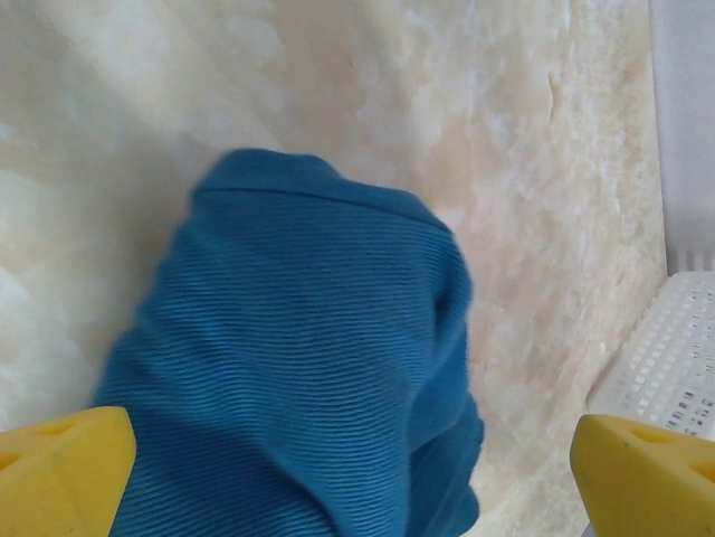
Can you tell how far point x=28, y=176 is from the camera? about 12.5 centimeters
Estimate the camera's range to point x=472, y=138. about 23.2 centimeters
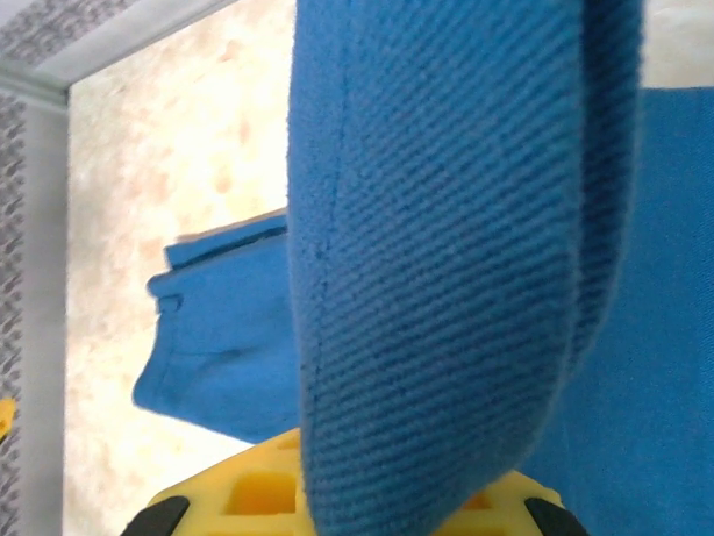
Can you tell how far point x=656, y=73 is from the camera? about 29.3 centimeters
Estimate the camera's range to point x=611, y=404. about 27.7 centimeters
